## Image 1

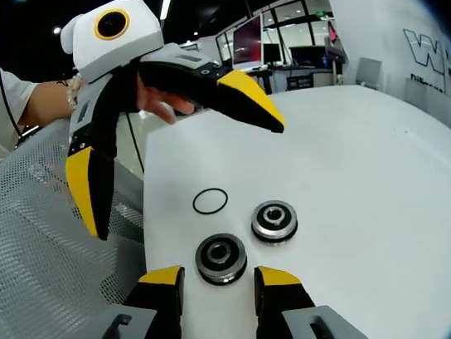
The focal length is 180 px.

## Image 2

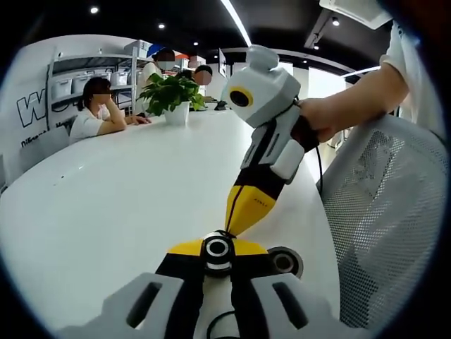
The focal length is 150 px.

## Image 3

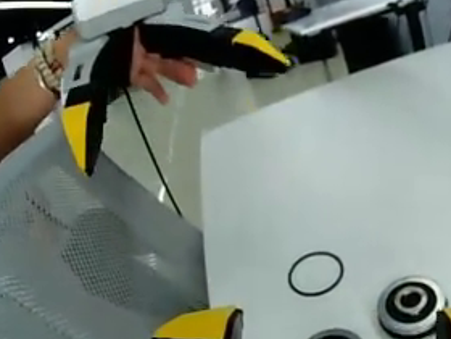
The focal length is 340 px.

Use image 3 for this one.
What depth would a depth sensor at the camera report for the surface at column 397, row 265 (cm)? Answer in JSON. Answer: {"answer_cm": 21.3}
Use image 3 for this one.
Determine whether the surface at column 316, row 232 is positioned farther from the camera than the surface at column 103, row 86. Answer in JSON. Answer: {"answer": true}
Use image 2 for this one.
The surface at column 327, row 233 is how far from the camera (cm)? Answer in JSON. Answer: {"answer_cm": 14.3}
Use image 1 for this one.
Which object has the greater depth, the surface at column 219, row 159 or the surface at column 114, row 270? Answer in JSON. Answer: {"answer": "surface at column 219, row 159"}
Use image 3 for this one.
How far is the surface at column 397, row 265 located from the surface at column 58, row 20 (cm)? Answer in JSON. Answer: {"answer_cm": 672.2}
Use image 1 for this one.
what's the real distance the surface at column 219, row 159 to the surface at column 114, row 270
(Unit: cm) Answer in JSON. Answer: {"answer_cm": 21.8}
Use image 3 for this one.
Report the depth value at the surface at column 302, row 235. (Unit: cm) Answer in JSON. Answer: {"answer_cm": 28.8}
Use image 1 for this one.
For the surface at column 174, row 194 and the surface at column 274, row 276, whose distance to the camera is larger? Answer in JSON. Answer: {"answer": "surface at column 174, row 194"}
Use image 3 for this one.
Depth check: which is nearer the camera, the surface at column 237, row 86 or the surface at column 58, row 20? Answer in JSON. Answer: {"answer": "surface at column 237, row 86"}
